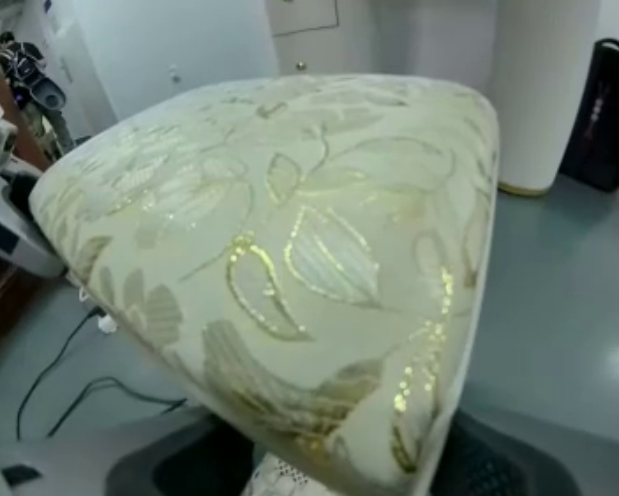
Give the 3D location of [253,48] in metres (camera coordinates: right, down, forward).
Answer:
(-0.336, -1.118, 1.313)

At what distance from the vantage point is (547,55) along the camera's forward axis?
1.505 ft

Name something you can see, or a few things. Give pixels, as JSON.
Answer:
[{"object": "black bag", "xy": [616, 113]}, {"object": "wall", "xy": [436, 15]}]

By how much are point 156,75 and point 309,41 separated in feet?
5.437

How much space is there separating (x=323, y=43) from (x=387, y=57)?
1.633ft

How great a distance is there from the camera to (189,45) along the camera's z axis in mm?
1458

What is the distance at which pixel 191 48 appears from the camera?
146.8cm

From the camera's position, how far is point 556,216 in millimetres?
631

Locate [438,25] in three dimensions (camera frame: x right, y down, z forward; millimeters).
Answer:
(519, -961, 875)

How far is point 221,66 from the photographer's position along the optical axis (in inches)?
57.89

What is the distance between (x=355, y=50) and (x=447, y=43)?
509 mm

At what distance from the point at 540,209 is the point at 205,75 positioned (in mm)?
1958

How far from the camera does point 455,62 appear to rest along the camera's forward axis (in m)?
0.940

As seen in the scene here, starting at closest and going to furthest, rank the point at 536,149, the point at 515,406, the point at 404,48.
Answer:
1. the point at 515,406
2. the point at 536,149
3. the point at 404,48

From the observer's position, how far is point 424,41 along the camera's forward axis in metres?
0.947

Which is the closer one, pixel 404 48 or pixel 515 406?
pixel 515 406

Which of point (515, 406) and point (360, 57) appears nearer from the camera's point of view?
point (515, 406)

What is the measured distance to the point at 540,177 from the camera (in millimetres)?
656
